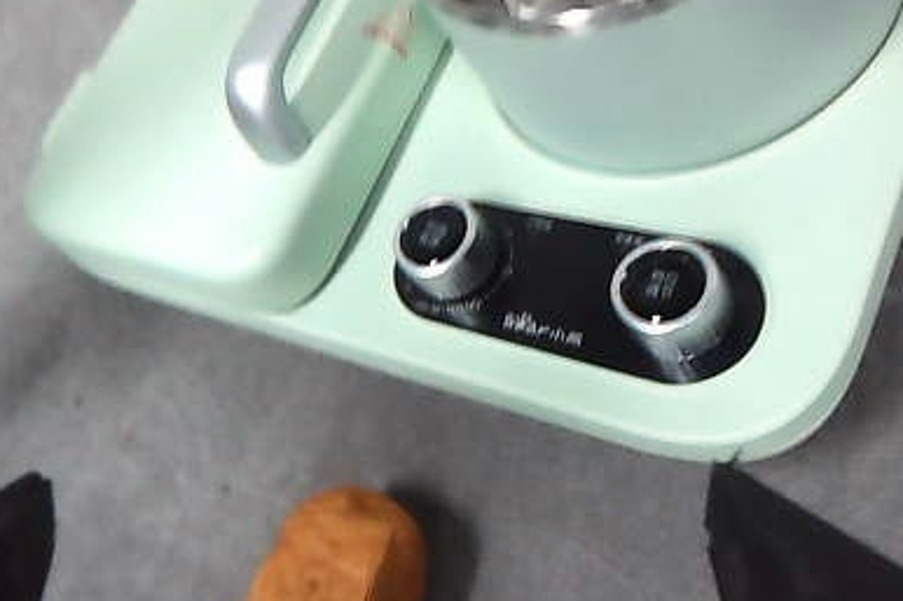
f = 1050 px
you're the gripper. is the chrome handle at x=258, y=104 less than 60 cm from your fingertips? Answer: Yes
